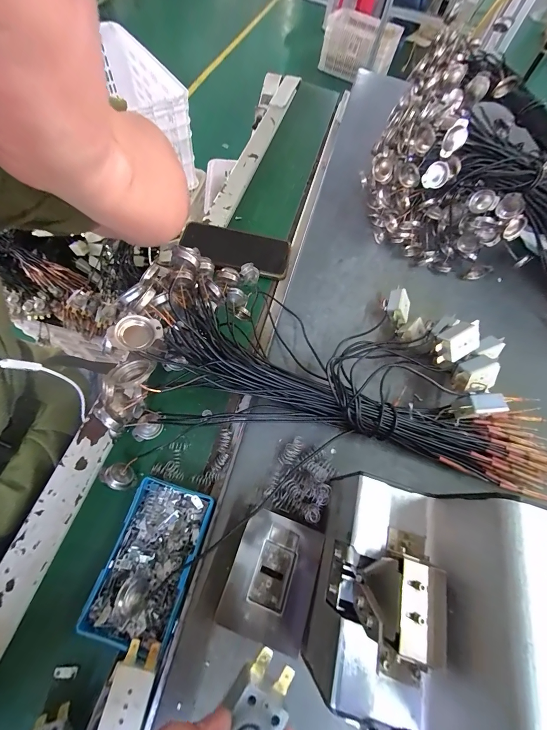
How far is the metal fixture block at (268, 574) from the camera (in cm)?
23.9
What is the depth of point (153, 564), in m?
0.24
